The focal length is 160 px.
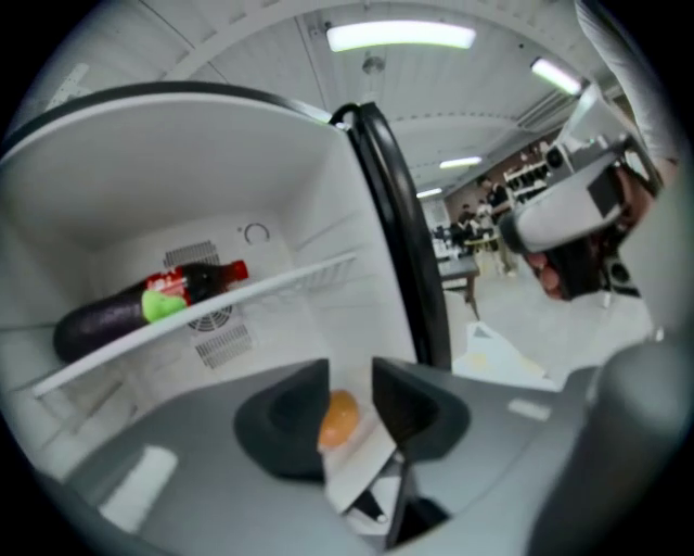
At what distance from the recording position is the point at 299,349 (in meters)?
0.303

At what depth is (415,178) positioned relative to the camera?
4.272 meters

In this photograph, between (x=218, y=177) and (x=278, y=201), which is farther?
(x=278, y=201)

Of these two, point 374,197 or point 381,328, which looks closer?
point 374,197

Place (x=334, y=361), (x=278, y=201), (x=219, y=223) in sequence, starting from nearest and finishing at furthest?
(x=219, y=223)
(x=278, y=201)
(x=334, y=361)

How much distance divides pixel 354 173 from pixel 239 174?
14.7 cm

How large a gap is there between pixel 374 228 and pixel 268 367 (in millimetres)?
291

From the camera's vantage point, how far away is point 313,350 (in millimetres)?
320

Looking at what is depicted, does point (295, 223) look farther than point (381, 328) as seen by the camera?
Yes

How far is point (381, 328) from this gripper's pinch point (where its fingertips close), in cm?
11.9

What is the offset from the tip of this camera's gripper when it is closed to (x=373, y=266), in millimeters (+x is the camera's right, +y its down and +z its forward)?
(23, -66, 89)

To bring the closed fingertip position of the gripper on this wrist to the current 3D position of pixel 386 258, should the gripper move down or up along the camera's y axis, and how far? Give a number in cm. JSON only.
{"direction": "up", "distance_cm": 7.5}

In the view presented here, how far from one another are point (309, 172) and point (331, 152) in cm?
4.6

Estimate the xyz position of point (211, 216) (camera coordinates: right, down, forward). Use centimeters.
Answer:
(-22.5, -9.9, 21.5)

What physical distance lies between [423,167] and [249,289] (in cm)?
502.8

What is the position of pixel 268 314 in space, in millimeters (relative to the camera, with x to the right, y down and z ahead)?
(-146, 69, 276)

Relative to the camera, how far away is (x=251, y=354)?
24.2 cm

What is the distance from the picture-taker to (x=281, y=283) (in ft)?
0.438

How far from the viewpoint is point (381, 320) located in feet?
0.711

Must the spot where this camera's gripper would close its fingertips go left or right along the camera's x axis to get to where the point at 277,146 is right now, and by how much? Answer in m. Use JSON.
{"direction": "left", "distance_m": 0.090}

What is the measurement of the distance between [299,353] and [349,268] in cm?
20.6

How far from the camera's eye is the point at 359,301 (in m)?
0.231

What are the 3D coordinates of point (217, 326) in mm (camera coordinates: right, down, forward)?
(-206, 78, 212)

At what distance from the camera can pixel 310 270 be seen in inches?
6.15

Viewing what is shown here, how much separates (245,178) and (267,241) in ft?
0.424

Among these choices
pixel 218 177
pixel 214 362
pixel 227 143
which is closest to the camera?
pixel 227 143

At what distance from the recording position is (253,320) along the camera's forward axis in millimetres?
256
